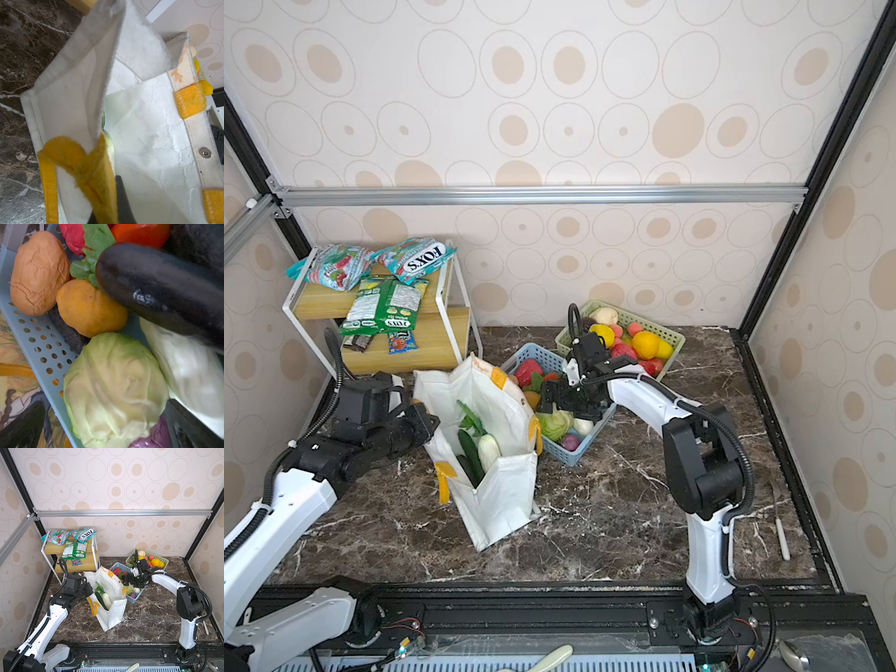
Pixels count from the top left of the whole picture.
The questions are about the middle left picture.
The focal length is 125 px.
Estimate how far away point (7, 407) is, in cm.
13.6
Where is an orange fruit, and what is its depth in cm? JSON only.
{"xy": [91, 309], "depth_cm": 12.6}
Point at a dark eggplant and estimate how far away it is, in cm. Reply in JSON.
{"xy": [179, 301], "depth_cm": 7.0}
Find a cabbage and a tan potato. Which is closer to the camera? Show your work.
Cabbage: at (112, 388), depth ≈ 8.6 cm
Tan potato: at (39, 272), depth ≈ 13.4 cm
Comparison: 8.6 < 13.4
Closer: cabbage
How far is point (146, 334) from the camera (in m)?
0.12
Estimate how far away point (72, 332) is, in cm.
18.0
